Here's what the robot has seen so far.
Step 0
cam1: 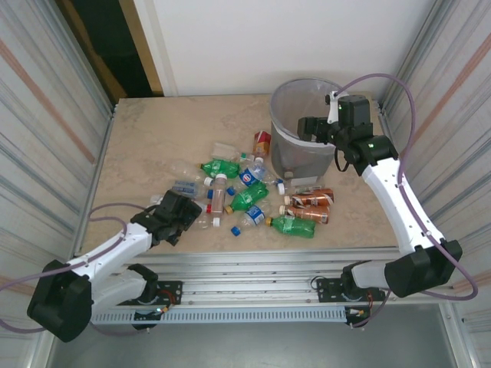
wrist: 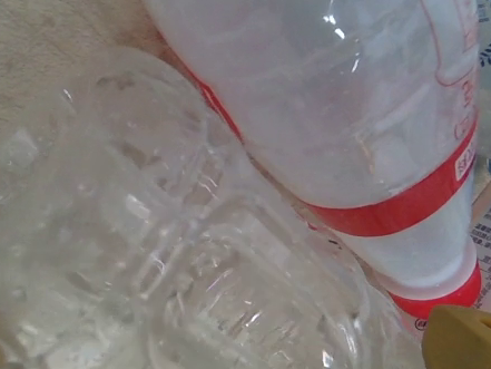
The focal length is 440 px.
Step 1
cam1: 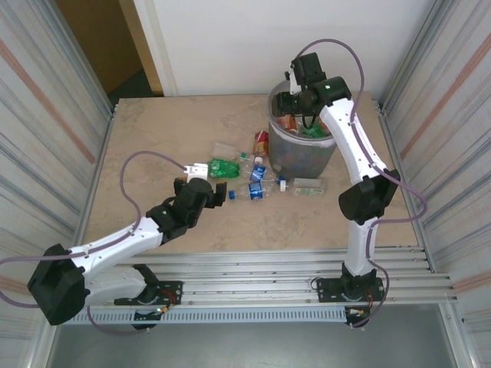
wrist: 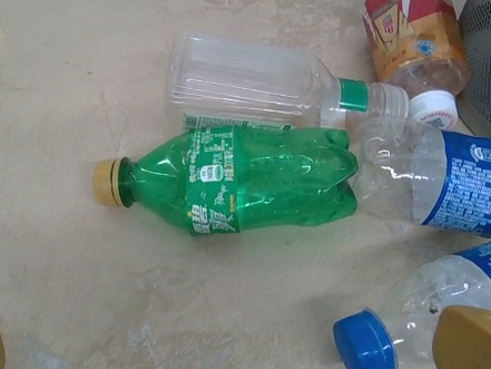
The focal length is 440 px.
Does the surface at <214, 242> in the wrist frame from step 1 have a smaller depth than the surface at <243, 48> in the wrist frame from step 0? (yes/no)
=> no
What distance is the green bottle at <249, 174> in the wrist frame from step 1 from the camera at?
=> roughly 256 millimeters
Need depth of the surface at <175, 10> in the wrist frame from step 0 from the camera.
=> roughly 71 millimeters
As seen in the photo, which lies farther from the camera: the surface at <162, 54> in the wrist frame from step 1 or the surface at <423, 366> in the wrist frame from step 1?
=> the surface at <162, 54> in the wrist frame from step 1
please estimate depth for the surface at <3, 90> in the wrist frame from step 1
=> roughly 337 millimeters
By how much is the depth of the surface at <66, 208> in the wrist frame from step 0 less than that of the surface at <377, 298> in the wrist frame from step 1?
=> 164 millimeters
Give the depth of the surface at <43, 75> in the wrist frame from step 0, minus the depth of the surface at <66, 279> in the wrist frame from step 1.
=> -163 millimeters
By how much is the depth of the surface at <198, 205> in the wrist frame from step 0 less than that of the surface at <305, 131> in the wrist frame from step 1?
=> 150 millimeters
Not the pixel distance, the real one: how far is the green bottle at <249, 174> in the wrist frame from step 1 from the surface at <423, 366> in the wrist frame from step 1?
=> roughly 140 millimeters
